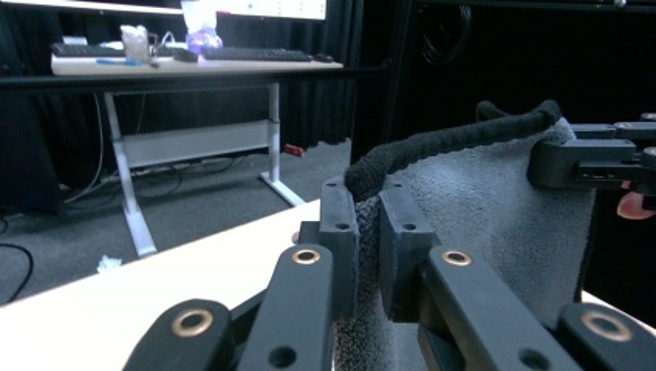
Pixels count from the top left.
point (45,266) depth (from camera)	126 cm
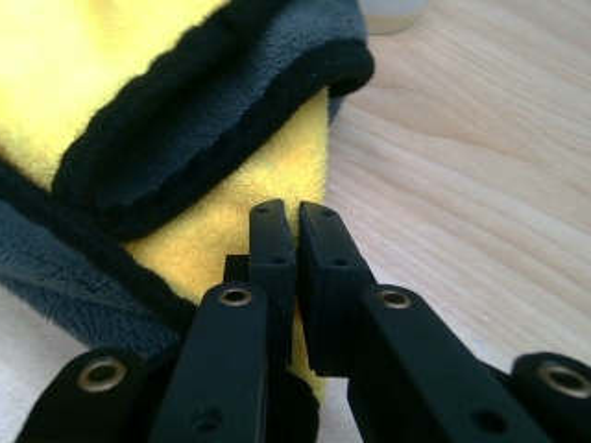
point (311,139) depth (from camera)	12 cm
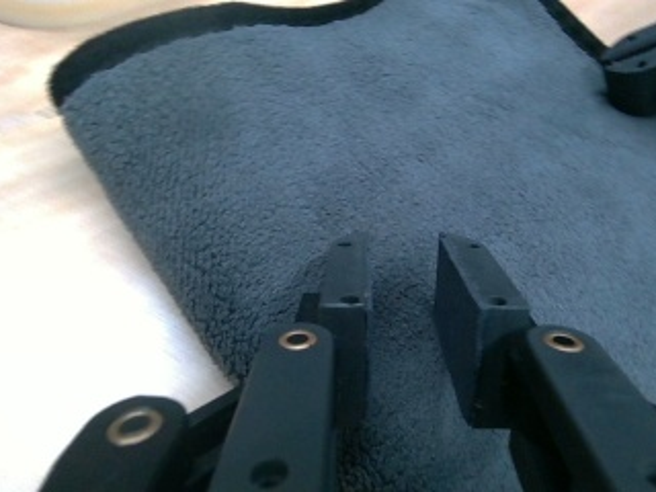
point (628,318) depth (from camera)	10 cm
